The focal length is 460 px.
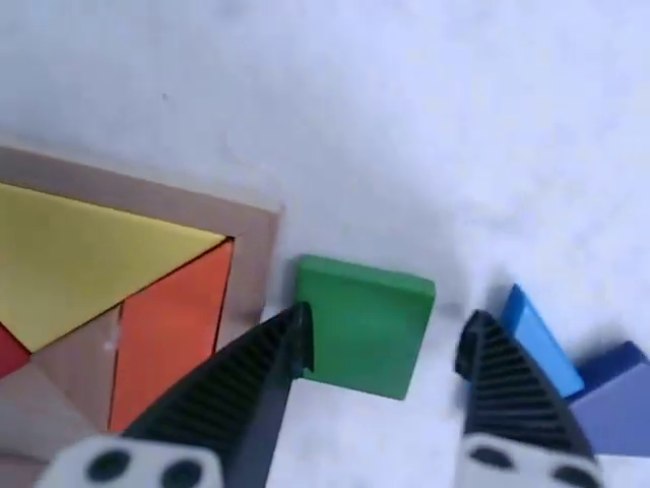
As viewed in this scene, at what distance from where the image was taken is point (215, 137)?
0.121m

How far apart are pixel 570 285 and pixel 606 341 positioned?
0.025 meters

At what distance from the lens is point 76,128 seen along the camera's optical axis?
12.0cm

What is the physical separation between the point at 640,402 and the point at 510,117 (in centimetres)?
9.9

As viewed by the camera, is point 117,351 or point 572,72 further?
point 117,351

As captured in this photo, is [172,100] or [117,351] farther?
[117,351]

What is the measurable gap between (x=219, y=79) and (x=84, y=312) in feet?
0.260

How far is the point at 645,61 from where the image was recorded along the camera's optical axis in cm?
10.9

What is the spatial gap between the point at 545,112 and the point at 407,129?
0.114 ft

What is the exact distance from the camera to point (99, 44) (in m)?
0.112

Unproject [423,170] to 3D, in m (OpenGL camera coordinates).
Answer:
(0.028, 0.018, -0.124)

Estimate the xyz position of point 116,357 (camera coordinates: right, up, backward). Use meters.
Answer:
(-0.063, -0.038, -0.145)

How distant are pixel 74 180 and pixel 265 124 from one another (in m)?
0.053

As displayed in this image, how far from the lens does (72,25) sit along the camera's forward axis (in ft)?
0.363

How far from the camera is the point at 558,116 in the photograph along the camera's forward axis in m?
0.117

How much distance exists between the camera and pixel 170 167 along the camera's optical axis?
4.89 inches

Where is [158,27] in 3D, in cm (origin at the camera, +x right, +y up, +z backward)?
(-3.8, 5.0, -11.0)

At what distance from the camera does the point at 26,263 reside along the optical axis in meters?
0.131

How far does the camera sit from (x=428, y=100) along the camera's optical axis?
11.5 cm

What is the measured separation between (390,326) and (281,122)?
66mm
